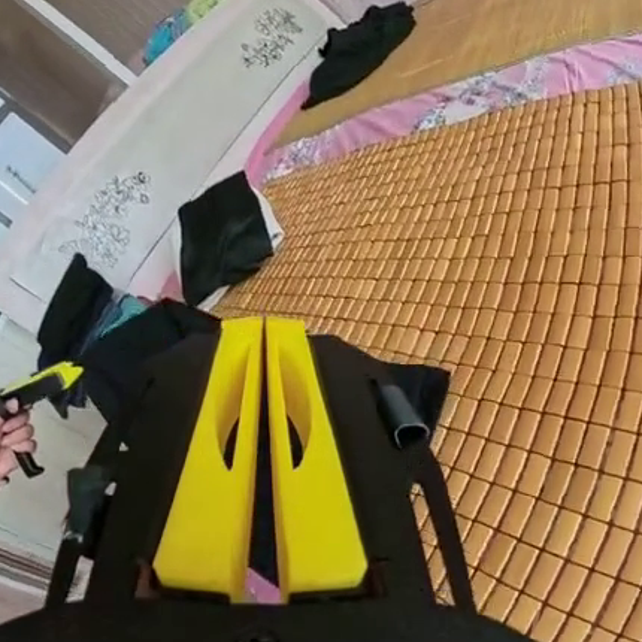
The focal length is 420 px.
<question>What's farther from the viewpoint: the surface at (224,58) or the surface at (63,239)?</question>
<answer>surface at (224,58)</answer>
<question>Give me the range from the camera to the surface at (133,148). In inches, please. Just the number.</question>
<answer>46.8</answer>
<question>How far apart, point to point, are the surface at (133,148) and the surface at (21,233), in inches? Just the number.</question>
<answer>17.6</answer>
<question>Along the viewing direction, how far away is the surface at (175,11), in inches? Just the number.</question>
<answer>57.7</answer>
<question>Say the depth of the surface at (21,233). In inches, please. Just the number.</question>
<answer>40.6</answer>
